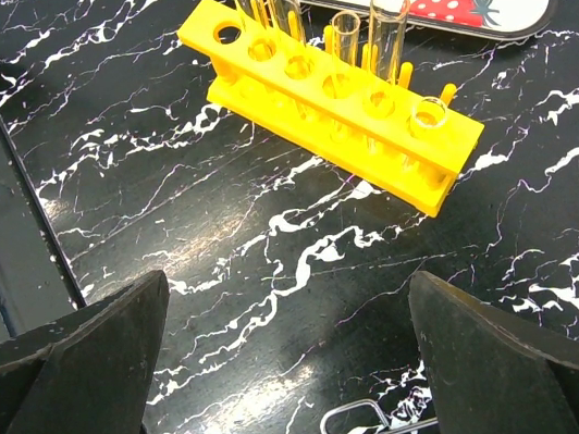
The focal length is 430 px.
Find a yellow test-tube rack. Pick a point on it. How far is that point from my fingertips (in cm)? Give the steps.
Where the fingertips would meet: at (287, 281), depth ≈ 14.9 cm
Yellow test-tube rack: at (278, 87), depth ≈ 30.2 cm
Ahead = object depth - fingertip depth = 30.2 - 14.9 = 15.3 cm
Right of the fingertips ≈ -0.9 cm
Down from the fingertips ≈ -11.7 cm
Distance = sqrt(ahead^2 + right^2 + down^2) = sqrt(15.3^2 + (-0.9)^2 + (-11.7)^2) = 19.3 cm
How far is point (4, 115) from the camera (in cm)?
43.0
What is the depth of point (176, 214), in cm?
38.0
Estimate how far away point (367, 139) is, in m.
0.34
